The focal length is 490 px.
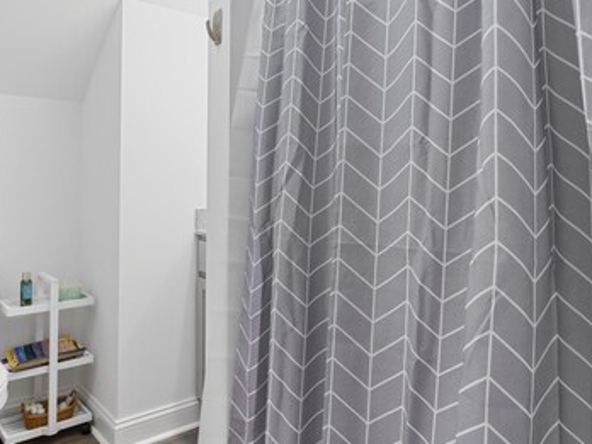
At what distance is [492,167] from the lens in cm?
62

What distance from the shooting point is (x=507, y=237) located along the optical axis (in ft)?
2.03

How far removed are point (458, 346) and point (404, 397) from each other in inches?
5.0

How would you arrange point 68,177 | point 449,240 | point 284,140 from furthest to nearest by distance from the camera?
point 68,177 → point 284,140 → point 449,240

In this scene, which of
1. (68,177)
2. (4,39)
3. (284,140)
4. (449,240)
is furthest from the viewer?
(68,177)

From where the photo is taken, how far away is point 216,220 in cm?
116

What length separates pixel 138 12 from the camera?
2.05 metres

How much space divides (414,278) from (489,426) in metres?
0.22

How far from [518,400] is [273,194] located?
1.87 feet

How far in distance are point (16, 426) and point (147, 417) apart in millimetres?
559

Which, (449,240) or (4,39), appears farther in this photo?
(4,39)

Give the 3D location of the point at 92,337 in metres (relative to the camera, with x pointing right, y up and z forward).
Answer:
(-0.96, -0.53, 2.34)

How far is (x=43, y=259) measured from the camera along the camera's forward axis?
237cm

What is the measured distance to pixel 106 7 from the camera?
2054 mm

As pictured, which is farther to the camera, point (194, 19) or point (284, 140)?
point (194, 19)

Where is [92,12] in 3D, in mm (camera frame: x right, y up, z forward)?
(-898, 928, 2050)

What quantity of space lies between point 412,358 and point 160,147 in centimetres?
169

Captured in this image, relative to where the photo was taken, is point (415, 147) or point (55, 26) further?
point (55, 26)

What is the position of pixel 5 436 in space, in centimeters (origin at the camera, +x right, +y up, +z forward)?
(-119, -86, 207)

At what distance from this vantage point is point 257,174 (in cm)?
101

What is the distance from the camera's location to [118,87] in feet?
6.74

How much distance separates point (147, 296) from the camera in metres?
2.17

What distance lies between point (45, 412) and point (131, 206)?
3.22ft
